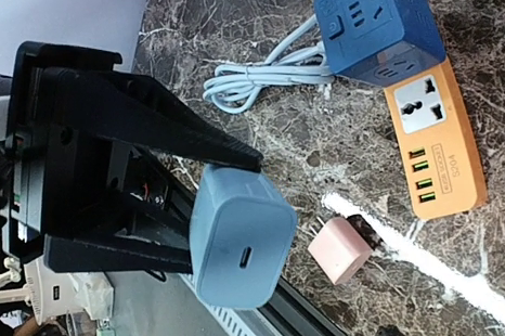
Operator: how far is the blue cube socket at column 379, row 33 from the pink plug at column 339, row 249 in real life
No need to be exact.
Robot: about 17 cm
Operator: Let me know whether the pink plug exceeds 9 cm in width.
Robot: no
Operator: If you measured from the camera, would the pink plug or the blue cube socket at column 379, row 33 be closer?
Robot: the blue cube socket
